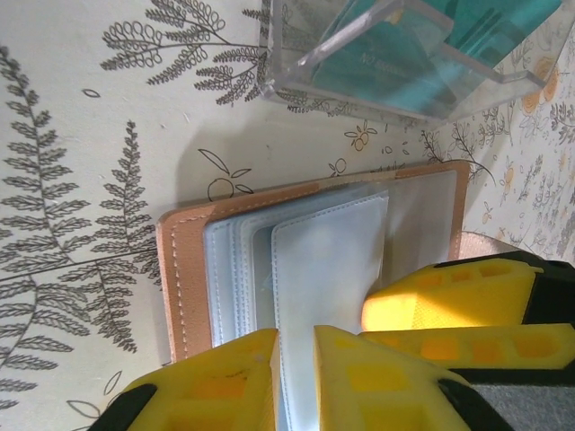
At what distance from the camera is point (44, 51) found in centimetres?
7.1

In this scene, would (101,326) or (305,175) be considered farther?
(305,175)

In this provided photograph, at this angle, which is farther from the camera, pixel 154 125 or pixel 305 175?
pixel 305 175

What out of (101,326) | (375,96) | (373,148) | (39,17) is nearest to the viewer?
(39,17)

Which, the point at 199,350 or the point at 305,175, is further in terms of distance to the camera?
the point at 305,175

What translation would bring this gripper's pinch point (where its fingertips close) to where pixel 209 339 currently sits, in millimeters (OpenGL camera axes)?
(-26, -3, -13)

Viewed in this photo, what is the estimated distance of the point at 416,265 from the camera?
0.603 ft

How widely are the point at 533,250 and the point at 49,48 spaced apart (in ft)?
1.307

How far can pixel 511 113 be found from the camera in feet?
0.772

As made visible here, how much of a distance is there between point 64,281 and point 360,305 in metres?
0.108

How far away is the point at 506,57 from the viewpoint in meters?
0.144

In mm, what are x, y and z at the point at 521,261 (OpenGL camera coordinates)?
(89, -18, -133)

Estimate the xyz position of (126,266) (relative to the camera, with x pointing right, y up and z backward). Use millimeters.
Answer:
(-43, -13, -91)

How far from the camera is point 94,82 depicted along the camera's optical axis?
0.078 m

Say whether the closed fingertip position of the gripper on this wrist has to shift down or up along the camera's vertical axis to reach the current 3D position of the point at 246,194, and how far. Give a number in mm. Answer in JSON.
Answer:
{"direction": "up", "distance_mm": 41}

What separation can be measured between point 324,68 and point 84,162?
68mm

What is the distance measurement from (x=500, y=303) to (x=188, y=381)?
0.370 ft

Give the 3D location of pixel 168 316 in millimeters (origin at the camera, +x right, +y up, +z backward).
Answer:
(-34, -28, -97)

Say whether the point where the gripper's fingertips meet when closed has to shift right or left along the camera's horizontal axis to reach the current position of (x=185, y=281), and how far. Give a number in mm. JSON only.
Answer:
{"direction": "left", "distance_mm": 31}

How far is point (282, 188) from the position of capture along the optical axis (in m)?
0.117

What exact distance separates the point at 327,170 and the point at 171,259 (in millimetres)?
66

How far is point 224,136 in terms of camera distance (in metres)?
0.101

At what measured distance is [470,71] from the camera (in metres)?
0.111

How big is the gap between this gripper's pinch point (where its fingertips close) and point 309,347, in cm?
4.3

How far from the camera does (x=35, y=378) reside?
0.271ft

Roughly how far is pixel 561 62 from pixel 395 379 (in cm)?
32.5

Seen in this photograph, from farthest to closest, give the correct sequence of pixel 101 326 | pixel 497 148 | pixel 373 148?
pixel 497 148 → pixel 373 148 → pixel 101 326
